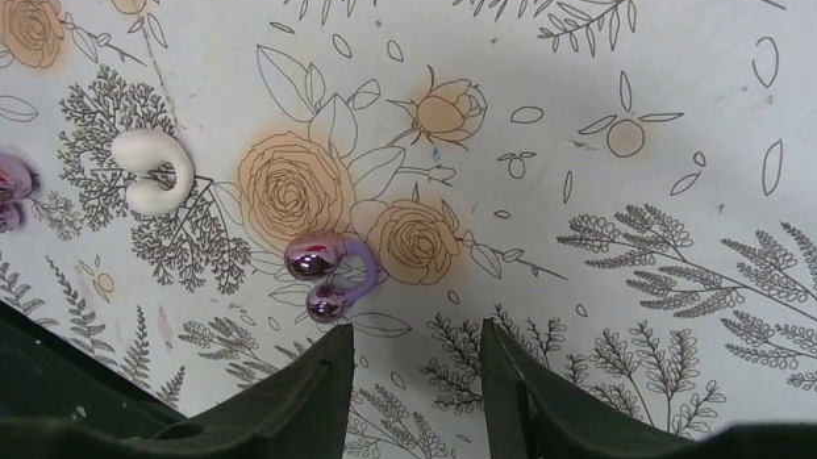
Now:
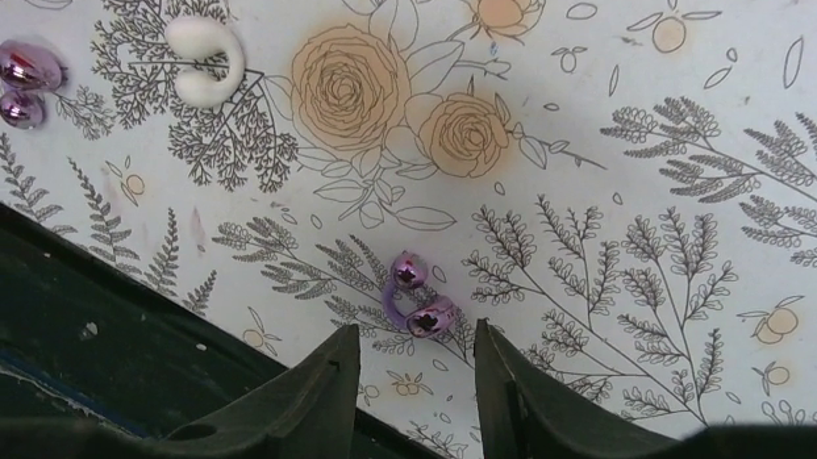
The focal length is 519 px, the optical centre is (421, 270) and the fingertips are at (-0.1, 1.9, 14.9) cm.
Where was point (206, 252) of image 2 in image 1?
[174, 348]
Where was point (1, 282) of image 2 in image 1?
[0, 365]
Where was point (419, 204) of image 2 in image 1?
[372, 310]
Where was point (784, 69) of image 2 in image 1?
[763, 174]
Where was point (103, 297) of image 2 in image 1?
[88, 384]
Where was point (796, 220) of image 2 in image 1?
[790, 339]
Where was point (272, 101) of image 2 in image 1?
[223, 207]
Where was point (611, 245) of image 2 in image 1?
[577, 358]
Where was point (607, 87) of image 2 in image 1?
[560, 193]
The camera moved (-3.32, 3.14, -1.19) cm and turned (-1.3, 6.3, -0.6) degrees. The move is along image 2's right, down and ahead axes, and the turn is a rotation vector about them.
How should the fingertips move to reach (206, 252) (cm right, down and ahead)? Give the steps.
Match in image 1: (174, 348)
Lens distortion: small
Without the rotation = (174, 348) rotated by (1.3, -6.3, 0.6) degrees = (100, 337)
Shift in x = 100 − 206 = -106 px
Pixels from centre = 100 − 421 = -321 px
Depth = (focal length × move right − pixels from centre × move ahead) / shift = (519 × (-3.32) − (-321) × (-1.19)) / (-106) = (-1723.08 − 381.99) / (-106) = -2105.07 / (-106) = 19.9 cm
Right of the camera = (x − centre x) × depth / focal length = (206 − 421) × 19.9 / 519 = -8.2 cm
Down from the camera = (y − centre y) × depth / focal length = (252 − 270) × 19.9 / 519 = -0.7 cm
From the fingertips = (right, down, depth) − fingertips = (-8.2, -0.7, 19.9) − (-0.1, 1.9, 14.9) = (-8.1, -2.6, 5.0) cm
Between the fingers? no
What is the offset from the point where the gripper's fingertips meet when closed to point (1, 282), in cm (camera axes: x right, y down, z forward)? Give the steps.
Match in image 1: (0, 365)
Lens distortion: small
Without the rotation = (0, 365) rotated by (1.3, -6.3, 0.6) degrees = (-103, 357)
Shift in x = -103 − 1 = -104 px
Pixels from centre = -103 − 421 = -524 px
Depth = (focal length × move right − pixels from centre × move ahead) / shift = (519 × (-3.32) − (-524) × (-1.19)) / (-104) = (-1723.08 − 623.56) / (-104) = -2346.64 / (-104) = 22.6 cm
Right of the camera ≈ -18.6 cm
Down from the camera ≈ 0.5 cm
From the fingertips = (right, down, depth) − fingertips = (-18.6, 0.5, 22.6) − (-0.1, 1.9, 14.9) = (-18.5, -1.4, 7.7) cm
Between the fingers? no
